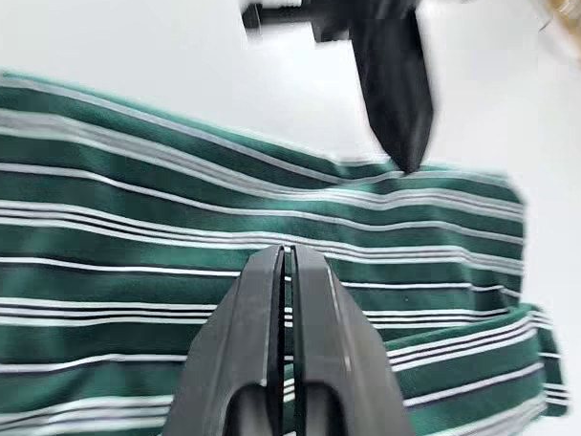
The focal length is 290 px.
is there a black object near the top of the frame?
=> Yes, a blurry black object is near the top.
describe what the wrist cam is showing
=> A green cloth with white stripes lies on a pale surface, with dark gripper fingers at the bottom and a blurry black object at the top.
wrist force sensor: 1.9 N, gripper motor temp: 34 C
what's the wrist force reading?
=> The wrist force reads 1.9 N.
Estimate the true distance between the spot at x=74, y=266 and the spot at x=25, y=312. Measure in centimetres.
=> 2.4 centimetres
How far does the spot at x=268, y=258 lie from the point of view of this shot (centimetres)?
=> 8.2 centimetres
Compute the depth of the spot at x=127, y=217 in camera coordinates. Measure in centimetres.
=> 14.6 centimetres
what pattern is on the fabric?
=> It has white stripes on a green background.
